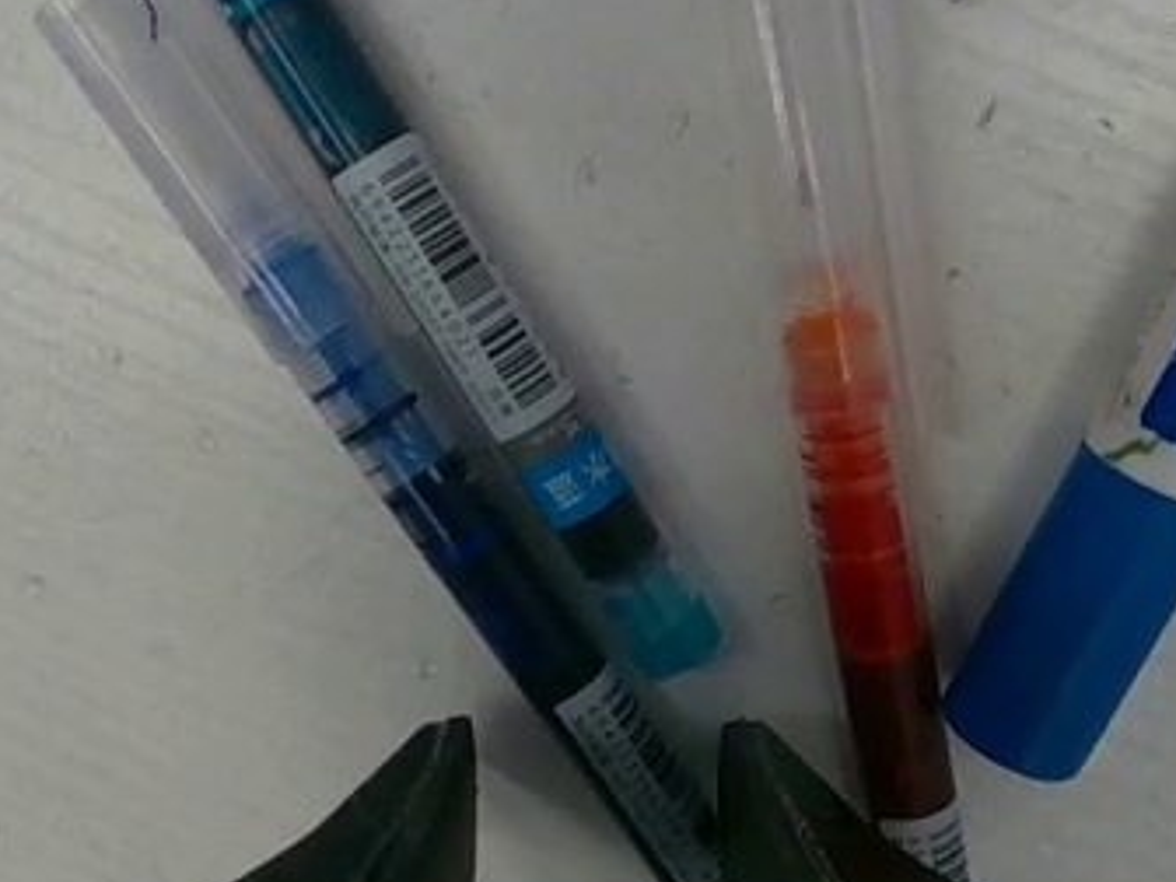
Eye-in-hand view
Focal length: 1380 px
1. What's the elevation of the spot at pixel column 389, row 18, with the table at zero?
0.000 metres.
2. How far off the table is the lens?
0.134 metres.
